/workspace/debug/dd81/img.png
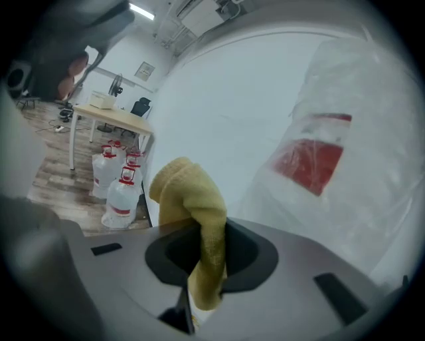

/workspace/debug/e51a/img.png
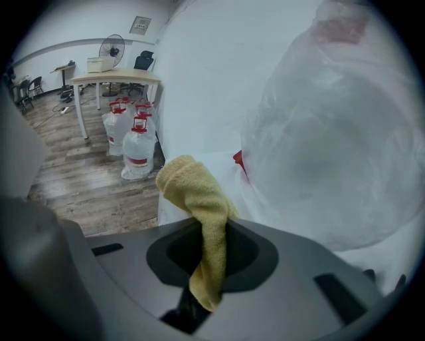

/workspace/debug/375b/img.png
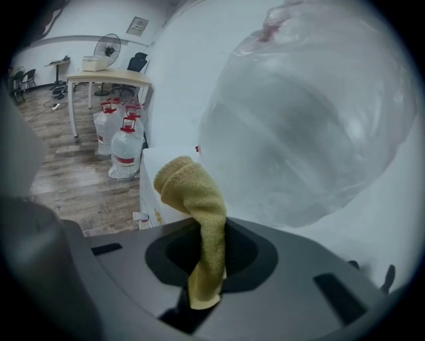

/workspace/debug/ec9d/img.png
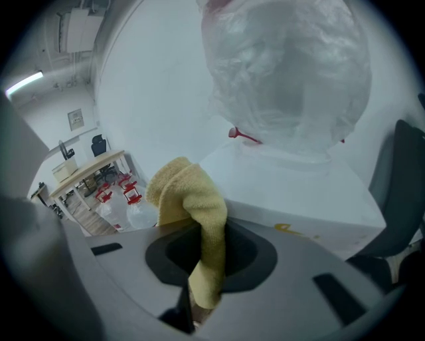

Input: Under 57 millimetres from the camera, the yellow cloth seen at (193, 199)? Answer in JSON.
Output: {"estimate": false}
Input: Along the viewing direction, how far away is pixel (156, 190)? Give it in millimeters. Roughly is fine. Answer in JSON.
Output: {"estimate_mm": 89}
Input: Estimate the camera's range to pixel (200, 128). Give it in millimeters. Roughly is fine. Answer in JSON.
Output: {"estimate_mm": 367}
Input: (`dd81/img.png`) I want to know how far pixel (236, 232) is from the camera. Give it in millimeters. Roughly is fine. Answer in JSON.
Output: {"estimate_mm": 77}
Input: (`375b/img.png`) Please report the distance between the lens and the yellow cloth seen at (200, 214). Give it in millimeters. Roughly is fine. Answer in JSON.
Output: {"estimate_mm": 90}
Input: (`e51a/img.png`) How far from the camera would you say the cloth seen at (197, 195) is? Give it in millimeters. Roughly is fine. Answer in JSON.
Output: {"estimate_mm": 91}
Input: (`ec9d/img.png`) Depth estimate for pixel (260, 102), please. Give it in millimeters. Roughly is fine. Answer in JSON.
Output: {"estimate_mm": 84}
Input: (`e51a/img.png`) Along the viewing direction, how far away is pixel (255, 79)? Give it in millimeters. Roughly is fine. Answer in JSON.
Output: {"estimate_mm": 245}
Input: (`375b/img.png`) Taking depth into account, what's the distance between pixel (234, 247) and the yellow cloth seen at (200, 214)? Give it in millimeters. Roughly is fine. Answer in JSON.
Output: {"estimate_mm": 45}
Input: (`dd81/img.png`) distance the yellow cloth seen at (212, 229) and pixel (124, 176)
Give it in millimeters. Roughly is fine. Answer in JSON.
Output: {"estimate_mm": 816}
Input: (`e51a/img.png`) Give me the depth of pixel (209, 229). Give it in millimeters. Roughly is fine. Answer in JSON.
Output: {"estimate_mm": 84}
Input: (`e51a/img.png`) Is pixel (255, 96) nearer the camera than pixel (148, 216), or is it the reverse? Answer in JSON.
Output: {"estimate": "pixel (255, 96)"}
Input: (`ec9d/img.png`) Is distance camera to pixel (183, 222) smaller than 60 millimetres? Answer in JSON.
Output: {"estimate": false}
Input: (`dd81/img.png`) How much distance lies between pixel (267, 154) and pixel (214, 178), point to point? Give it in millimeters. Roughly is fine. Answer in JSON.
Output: {"estimate_mm": 226}
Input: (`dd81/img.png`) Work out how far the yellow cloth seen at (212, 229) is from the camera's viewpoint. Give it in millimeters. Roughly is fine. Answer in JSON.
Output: {"estimate_mm": 87}
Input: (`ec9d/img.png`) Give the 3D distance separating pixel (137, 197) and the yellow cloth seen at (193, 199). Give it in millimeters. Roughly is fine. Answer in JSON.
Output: {"estimate_mm": 718}
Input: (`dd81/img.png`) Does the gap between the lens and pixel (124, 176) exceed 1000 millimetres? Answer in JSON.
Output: {"estimate": false}
